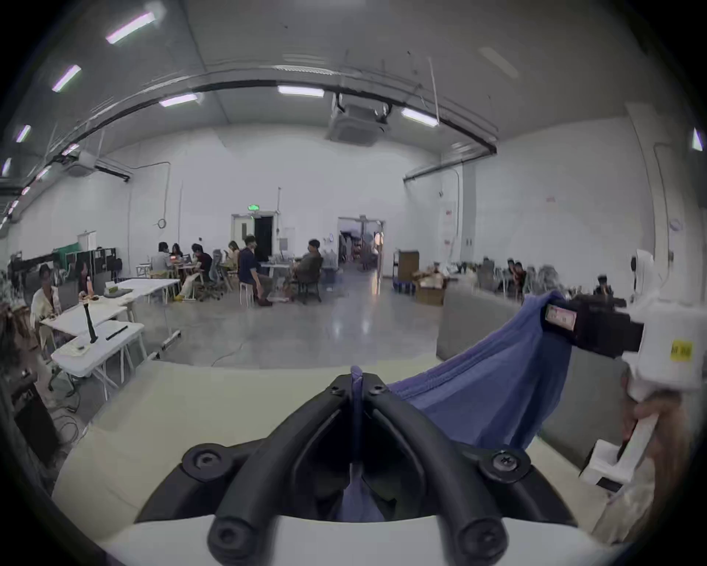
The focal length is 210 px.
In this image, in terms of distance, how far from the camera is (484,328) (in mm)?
943

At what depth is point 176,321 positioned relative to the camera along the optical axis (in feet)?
8.398

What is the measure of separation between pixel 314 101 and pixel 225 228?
4690 millimetres

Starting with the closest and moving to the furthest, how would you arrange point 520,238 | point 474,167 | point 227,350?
1. point 227,350
2. point 520,238
3. point 474,167

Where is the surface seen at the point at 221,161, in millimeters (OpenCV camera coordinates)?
(-4278, -3945, 5177)

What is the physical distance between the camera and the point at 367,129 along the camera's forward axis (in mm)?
3099

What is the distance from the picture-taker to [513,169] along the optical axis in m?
4.876

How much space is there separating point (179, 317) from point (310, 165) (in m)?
5.793

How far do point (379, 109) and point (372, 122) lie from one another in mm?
2728

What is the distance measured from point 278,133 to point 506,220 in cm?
809.1

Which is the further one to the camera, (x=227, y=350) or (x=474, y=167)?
(x=474, y=167)

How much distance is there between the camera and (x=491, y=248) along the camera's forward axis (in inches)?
248.29

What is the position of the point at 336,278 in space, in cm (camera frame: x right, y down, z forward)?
(-52.1, -14.2, 610.6)

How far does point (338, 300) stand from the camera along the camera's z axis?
14.997 ft

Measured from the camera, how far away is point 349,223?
23.111ft

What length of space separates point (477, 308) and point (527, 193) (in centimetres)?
657.2

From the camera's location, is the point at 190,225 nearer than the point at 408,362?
No

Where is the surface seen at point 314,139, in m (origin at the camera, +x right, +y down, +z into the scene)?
(-1.333, -4.860, 5.922)

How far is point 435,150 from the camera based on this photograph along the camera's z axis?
6831mm

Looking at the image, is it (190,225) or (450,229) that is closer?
(190,225)

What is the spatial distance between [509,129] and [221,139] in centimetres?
892.1

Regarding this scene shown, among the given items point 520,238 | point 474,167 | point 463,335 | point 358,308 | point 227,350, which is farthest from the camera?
point 474,167

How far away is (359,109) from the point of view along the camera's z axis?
2.760 metres
